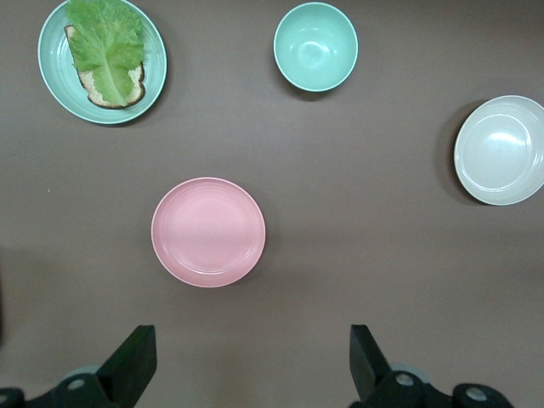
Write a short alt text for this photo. Dishes in pastel colours and white sit on a plain surface, with dark gripper parts at the bottom edge.
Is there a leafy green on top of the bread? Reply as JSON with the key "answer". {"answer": "yes"}
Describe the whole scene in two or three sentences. A plain greyish-brown surface is seen from above, holding a mint green plate with bread and lettuce, an empty mint green bowl, a pink plate and a white dish. Two dark mechanical gripper fingers reach in from the bottom of the picture.
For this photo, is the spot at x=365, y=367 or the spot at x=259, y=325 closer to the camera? The spot at x=365, y=367
